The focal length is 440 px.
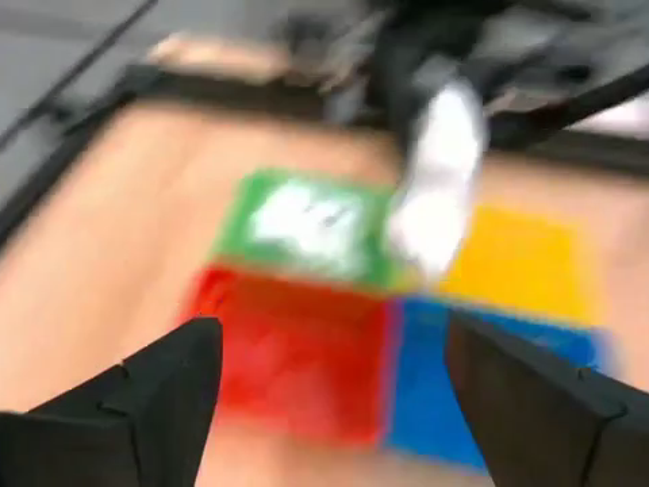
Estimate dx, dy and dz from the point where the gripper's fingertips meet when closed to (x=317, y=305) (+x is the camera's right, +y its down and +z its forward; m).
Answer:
(-0.008, 0.029, 0.240)

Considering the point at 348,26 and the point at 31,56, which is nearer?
the point at 348,26

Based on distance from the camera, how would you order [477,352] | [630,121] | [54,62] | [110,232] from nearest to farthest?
[477,352], [110,232], [630,121], [54,62]

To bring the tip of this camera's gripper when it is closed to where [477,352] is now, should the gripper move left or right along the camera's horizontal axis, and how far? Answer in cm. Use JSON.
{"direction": "right", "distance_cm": 2.9}

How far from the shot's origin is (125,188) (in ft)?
1.473

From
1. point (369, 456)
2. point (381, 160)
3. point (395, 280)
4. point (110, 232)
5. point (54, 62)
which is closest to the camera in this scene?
point (369, 456)

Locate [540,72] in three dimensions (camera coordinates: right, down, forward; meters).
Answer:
(0.126, -0.101, 0.267)

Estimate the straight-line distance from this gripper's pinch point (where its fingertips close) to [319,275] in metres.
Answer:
0.229

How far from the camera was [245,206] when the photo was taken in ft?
1.222

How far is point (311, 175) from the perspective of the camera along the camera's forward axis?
48.8 centimetres

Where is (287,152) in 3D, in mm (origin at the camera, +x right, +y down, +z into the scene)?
(-44, -105, 507)

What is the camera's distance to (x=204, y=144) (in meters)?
0.506

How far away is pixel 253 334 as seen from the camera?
355 mm

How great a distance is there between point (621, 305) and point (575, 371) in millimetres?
405

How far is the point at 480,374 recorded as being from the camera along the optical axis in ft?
0.299

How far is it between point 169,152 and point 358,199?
0.237 metres

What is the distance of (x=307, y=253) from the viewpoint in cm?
35.2

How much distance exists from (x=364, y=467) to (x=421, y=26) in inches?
10.97

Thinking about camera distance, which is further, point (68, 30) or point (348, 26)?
point (68, 30)

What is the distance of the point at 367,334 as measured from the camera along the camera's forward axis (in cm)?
36.1

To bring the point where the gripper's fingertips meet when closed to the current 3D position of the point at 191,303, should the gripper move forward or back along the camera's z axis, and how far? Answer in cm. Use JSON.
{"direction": "forward", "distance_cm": 19.9}

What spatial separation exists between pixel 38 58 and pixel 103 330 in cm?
240.4

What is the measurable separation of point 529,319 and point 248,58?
0.492 metres

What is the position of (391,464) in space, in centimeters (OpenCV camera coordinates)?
(4.6, 15.4, 30.6)

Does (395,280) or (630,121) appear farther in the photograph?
(630,121)

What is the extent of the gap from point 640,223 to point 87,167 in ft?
1.954

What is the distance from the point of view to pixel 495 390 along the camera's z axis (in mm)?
86
